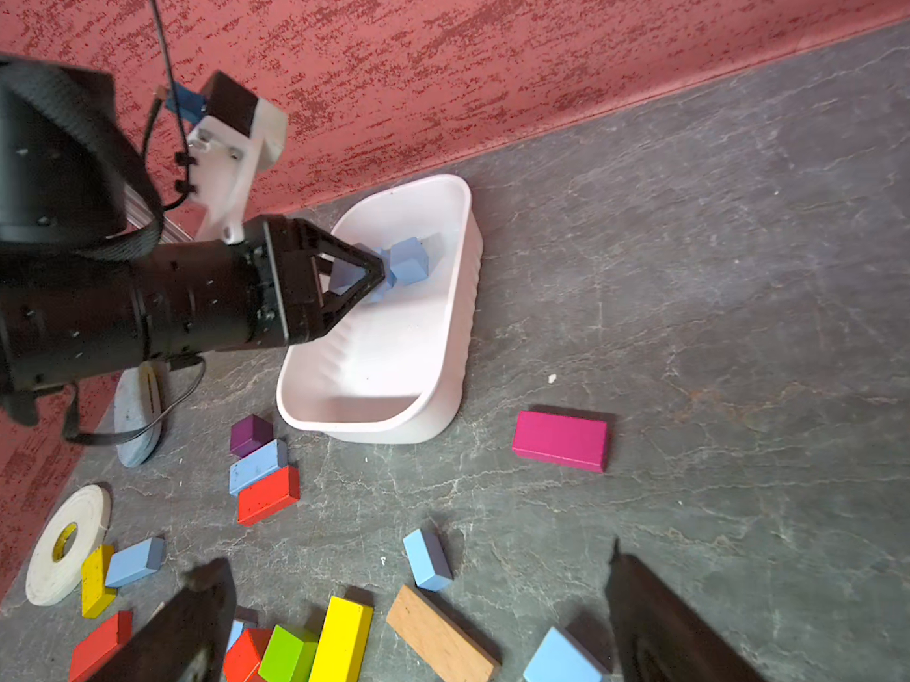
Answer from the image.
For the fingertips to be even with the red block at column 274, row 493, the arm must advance 23 centimetres.
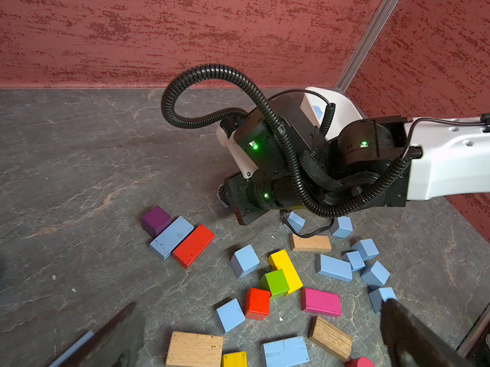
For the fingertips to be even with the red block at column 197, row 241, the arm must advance 22 centimetres.
